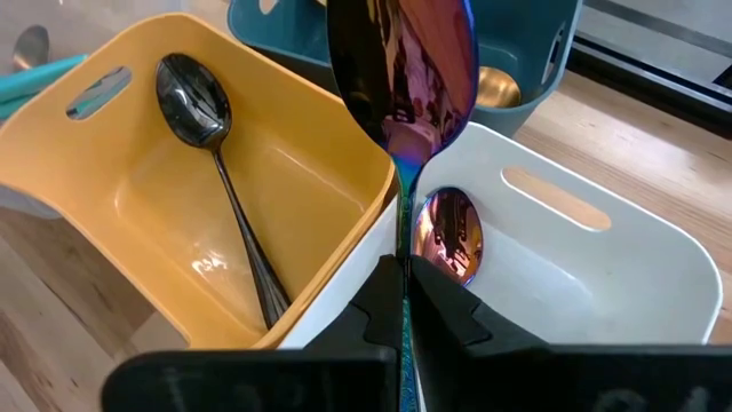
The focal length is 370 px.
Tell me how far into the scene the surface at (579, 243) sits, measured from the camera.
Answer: It's roughly 19.8 centimeters from the lens.
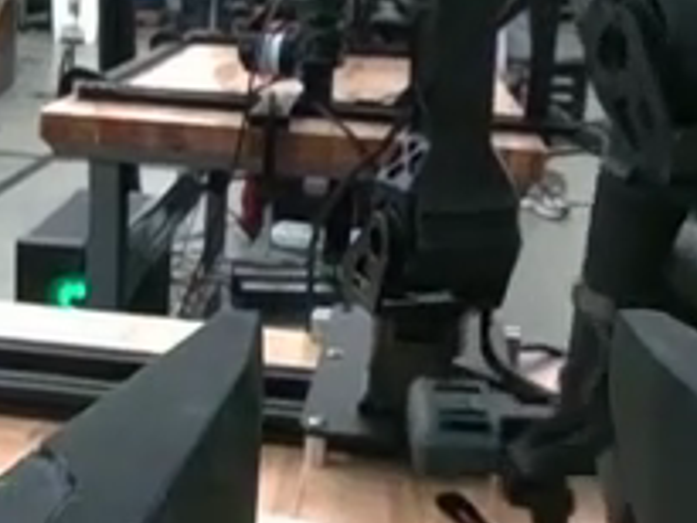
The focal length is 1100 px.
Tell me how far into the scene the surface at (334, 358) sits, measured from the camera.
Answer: It's roughly 73.3 centimeters from the lens.
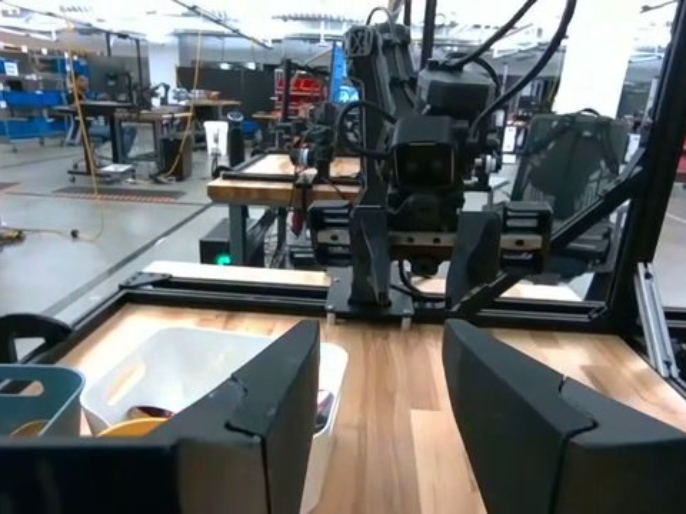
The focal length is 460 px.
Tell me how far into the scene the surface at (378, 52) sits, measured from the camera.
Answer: It's roughly 55.1 centimeters from the lens.
